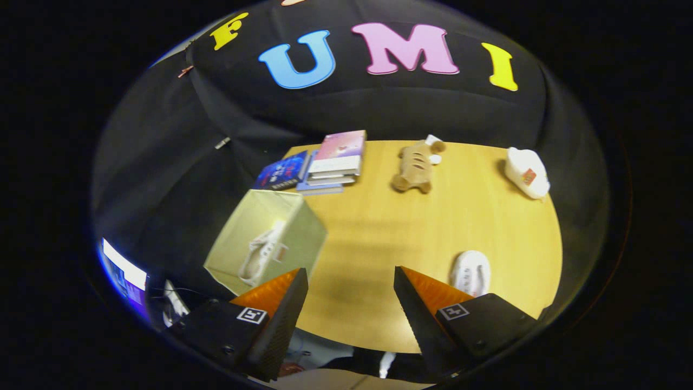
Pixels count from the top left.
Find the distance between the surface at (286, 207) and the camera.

about 43 cm

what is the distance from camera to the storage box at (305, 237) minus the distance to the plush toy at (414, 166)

about -9 cm

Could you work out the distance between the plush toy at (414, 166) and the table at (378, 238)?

about 25 cm

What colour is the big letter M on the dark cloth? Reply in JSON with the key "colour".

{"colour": "pink"}

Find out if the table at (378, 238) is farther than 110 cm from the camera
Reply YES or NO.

NO

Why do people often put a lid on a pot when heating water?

A lid keeps the heat in, so the water boils sooner.

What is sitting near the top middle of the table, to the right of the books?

It is a brown plush toy.

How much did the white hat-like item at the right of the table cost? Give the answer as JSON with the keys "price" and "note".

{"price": null, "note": "The photo can't show what it cost."}

